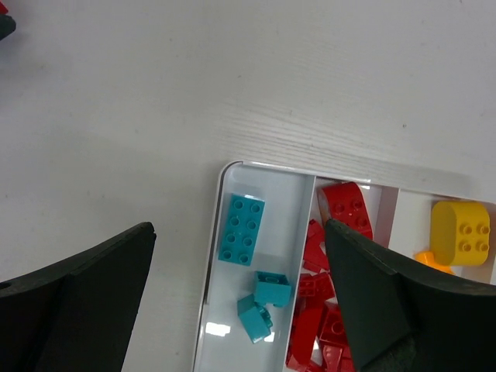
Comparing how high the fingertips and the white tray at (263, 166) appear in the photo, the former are lower.
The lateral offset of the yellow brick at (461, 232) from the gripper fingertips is 19.9 centimetres right.
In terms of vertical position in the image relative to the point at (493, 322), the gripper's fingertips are further up.
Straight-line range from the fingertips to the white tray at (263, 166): 14.0 centimetres.
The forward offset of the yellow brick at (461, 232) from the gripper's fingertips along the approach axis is 6.5 centimetres.
